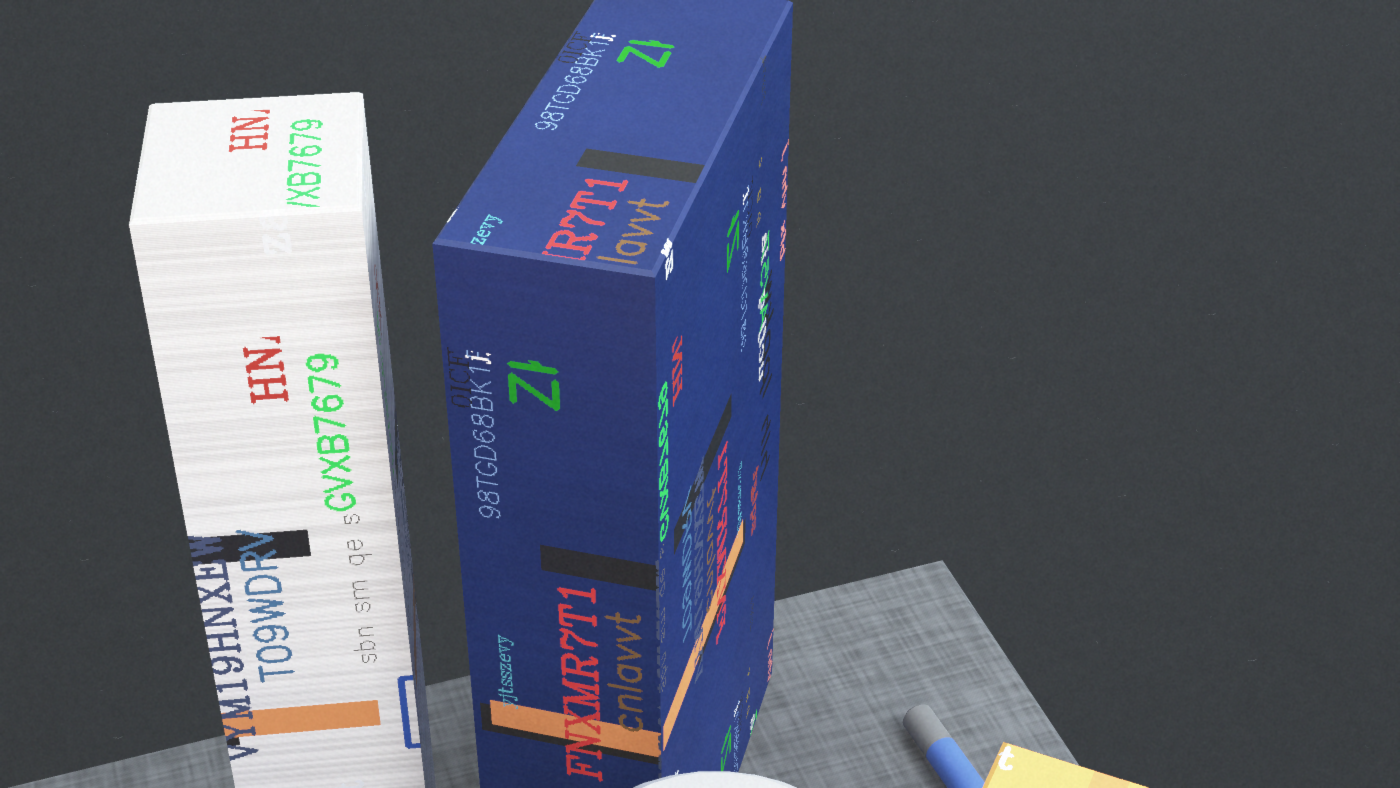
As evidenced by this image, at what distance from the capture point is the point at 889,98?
8.615 feet

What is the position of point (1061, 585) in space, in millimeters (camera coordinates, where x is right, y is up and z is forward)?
(324, -172, 1926)

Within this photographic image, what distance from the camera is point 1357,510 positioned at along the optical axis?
200.9 cm

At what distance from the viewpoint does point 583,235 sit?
0.363 metres

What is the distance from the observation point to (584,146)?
0.386 metres

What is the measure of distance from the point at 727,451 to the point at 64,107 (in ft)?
7.635

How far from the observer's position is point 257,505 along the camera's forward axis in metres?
0.403

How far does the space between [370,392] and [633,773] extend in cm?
9.7

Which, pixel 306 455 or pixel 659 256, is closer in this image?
pixel 659 256

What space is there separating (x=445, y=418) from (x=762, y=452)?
1.658 m

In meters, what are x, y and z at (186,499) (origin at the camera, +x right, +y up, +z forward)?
(-0.096, -0.020, 0.400)

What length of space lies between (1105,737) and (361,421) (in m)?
1.467

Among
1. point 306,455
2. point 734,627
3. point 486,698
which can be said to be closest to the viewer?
point 306,455

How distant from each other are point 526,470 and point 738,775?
7.6cm

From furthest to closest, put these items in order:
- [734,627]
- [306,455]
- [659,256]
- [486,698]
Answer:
1. [734,627]
2. [486,698]
3. [306,455]
4. [659,256]

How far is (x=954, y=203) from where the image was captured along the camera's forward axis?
7.990 ft

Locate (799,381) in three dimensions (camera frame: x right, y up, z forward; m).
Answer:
(0.100, 0.013, 2.167)

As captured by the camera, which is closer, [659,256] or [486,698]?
[659,256]

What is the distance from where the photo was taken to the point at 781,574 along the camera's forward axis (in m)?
1.937

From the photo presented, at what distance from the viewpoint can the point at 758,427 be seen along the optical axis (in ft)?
1.545

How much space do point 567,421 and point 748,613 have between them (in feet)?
0.434

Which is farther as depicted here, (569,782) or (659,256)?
(569,782)

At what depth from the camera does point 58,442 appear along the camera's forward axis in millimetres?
2086
